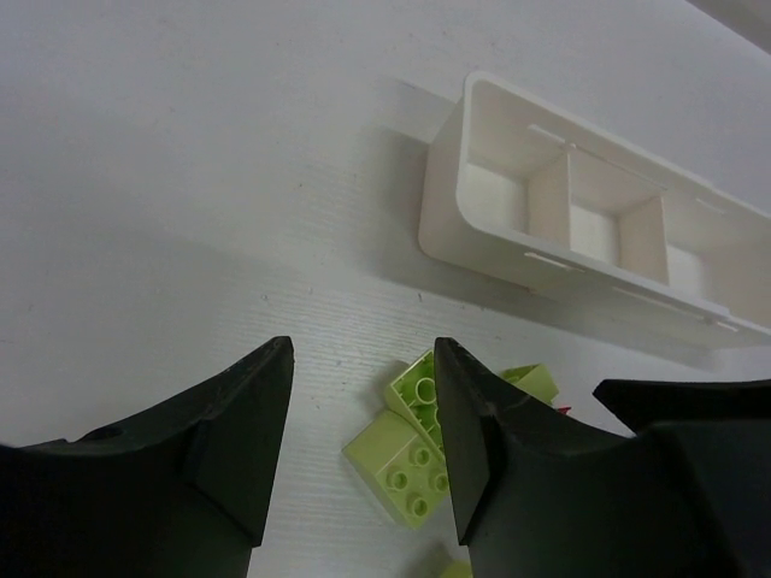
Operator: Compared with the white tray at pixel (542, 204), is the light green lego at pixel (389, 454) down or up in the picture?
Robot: down
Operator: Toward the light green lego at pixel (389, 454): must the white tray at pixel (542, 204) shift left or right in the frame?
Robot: left
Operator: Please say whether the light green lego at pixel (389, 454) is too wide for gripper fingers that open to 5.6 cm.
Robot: no
